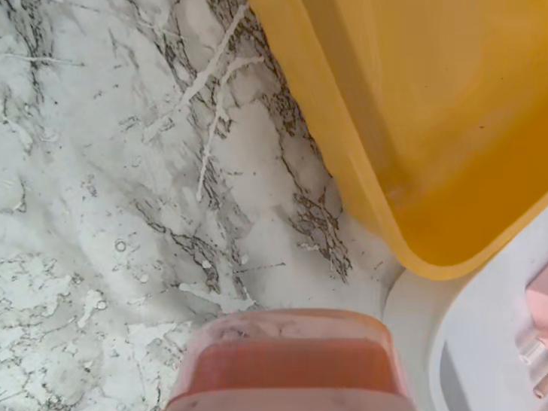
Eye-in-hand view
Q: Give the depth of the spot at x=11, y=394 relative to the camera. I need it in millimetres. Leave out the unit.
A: 245
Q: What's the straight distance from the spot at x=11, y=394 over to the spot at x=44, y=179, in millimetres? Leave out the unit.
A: 103
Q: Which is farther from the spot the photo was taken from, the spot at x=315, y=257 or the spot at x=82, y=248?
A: spot at x=315, y=257
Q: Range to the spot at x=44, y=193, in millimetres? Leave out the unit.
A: 239
